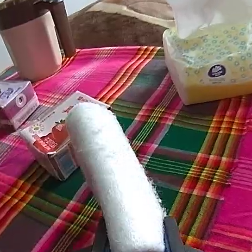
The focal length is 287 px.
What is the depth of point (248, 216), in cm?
17.6
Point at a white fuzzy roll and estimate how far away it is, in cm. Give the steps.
Location: (116, 182)
Opposite edges: (97, 201), (150, 181)
Span in pixels = sqrt((150 - 97)**2 + (201 - 181)**2) = 57 px
Actual span ~ 2.4 cm
Depth = focal length * actual span / span in pixels = 287 * 2.4 / 57 = 12.1 cm
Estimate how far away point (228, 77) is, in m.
0.251
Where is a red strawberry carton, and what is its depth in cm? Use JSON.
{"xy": [52, 145], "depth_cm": 22.5}
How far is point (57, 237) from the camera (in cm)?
19.6
